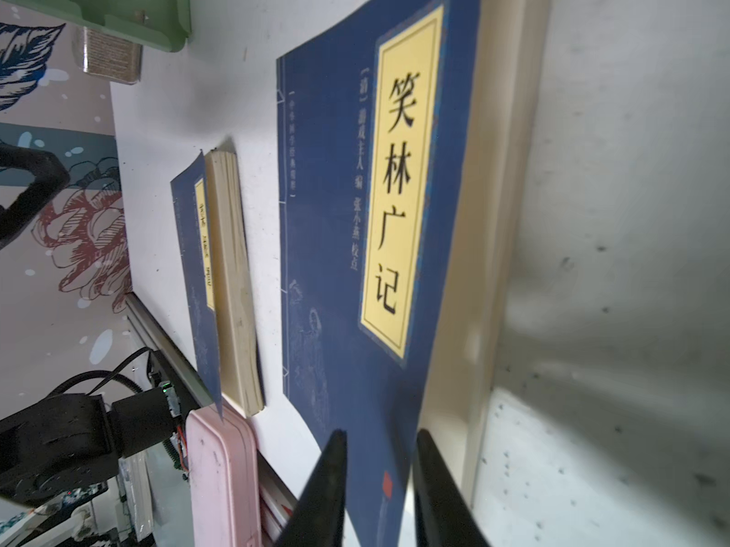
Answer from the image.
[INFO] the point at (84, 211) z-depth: 55 centimeters
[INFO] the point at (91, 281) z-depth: 58 centimeters
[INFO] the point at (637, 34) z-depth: 7 centimeters
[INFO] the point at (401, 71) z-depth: 9 centimeters
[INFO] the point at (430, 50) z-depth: 8 centimeters
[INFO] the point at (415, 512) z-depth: 9 centimeters
